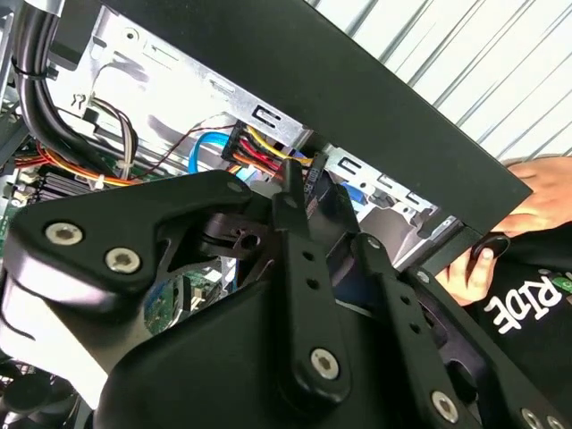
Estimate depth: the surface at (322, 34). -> about 0.124 m
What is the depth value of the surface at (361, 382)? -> about 0.073 m
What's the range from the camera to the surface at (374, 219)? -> about 0.271 m
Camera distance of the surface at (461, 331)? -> about 0.100 m
